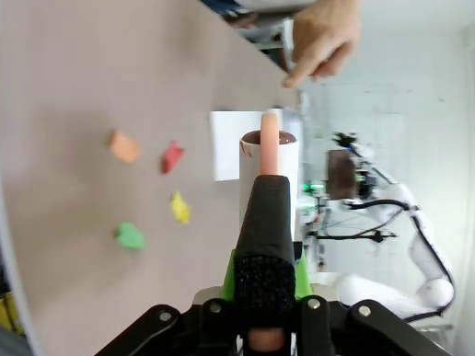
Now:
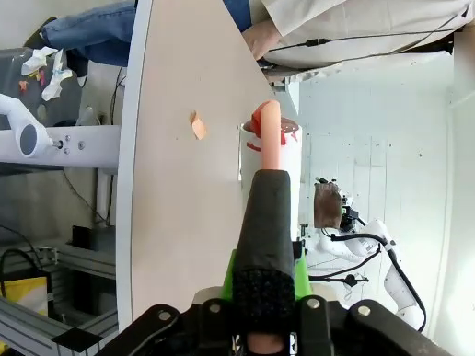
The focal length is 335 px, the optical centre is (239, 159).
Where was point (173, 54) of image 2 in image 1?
[57, 68]
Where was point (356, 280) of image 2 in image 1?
[382, 236]
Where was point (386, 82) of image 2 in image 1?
[400, 26]
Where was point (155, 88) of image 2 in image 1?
[25, 129]
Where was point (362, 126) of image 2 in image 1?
[379, 73]
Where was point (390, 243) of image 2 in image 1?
[413, 208]
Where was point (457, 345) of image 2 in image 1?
out of view
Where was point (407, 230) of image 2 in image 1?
[432, 180]
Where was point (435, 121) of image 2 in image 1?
[455, 65]
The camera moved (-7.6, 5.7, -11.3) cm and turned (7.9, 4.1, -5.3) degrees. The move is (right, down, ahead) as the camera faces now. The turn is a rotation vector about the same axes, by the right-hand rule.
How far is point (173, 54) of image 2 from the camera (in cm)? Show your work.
Match in image 1: (57, 68)
Lens distortion: too large to triangulate
Depth by eye ~ 32.4 cm
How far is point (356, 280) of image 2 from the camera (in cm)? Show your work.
Match in image 1: (382, 236)
Lens distortion: too large to triangulate
Depth by eye ~ 255.4 cm
